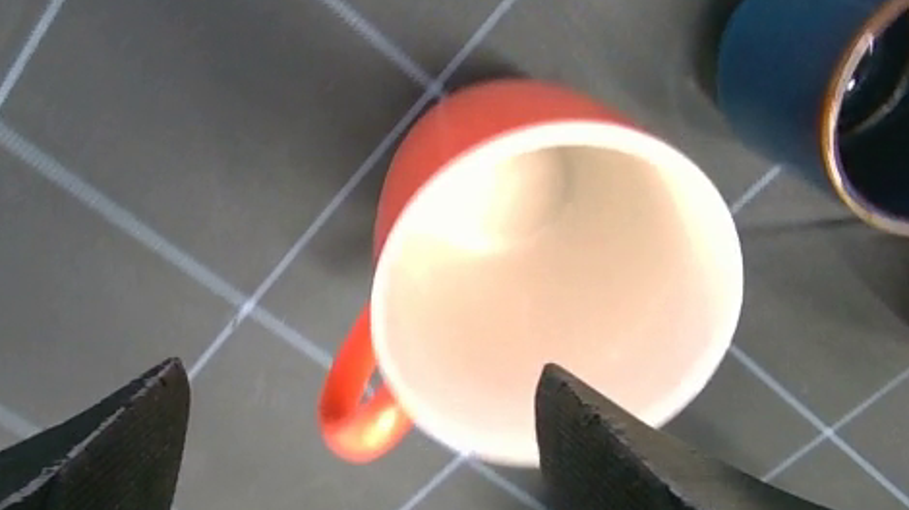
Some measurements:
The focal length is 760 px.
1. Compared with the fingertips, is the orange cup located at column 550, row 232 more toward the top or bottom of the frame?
Top.
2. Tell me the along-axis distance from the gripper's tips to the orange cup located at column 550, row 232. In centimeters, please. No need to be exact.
10 centimeters.
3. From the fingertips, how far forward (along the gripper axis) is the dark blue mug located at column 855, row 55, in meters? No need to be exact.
0.06 meters.
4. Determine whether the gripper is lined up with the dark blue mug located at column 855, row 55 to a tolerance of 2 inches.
No.
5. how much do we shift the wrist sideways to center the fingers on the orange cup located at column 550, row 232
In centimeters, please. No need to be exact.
Right: 6 centimeters.
